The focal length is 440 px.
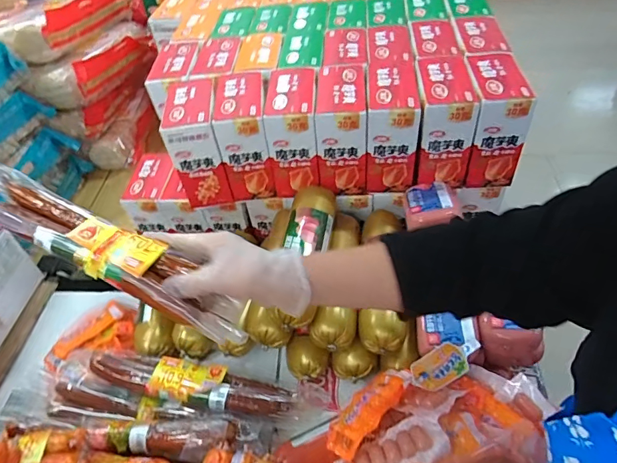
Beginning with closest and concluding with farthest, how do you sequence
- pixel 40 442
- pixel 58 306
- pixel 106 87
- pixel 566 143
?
pixel 40 442 < pixel 58 306 < pixel 106 87 < pixel 566 143

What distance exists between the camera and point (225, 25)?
2.420ft

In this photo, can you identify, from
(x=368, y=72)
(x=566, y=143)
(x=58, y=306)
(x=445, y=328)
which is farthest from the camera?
(x=566, y=143)

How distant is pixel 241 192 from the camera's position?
650 millimetres

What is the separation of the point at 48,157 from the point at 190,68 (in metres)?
0.384

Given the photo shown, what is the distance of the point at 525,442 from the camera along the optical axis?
17.26 inches

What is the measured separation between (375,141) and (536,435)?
37.3 centimetres

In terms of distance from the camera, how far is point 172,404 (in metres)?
0.549

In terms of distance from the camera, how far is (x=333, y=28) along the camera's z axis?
686 millimetres

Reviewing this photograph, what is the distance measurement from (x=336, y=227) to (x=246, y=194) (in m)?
0.143

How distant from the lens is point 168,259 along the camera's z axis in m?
0.450

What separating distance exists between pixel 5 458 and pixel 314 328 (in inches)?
12.39

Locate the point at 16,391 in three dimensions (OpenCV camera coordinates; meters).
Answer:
(-0.409, 0.224, 0.622)

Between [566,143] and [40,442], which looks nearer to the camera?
[40,442]

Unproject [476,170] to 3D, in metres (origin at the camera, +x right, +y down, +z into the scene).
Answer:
(0.226, -0.082, 0.593)

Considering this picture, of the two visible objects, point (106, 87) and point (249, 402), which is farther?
point (106, 87)

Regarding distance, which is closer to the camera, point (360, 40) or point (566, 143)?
point (360, 40)

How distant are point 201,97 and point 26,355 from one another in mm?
455

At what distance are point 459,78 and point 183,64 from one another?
39.9 cm

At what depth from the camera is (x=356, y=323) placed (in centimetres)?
54.0

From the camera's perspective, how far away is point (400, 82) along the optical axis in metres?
0.564

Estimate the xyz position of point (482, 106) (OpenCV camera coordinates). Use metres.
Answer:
(0.205, -0.147, 0.519)

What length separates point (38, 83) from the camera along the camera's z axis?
0.823 m
